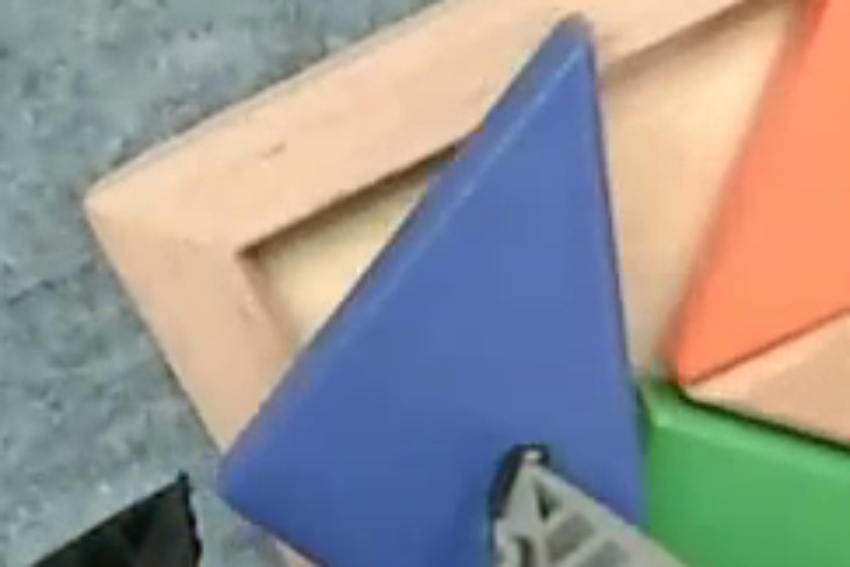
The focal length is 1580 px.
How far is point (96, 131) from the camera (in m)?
0.137
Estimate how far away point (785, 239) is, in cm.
12.6
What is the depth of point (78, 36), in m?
0.134
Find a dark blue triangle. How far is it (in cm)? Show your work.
Position in the image: (477, 344)
Opposite edges: (386, 249), (638, 443)
Apparent span = √((638 - 386)² + (443 - 249)²) = 318 px
True span ≈ 2.5 cm
Distance = focal length · true span / apparent span = 1580 · 2.5 / 318 = 12.4 cm
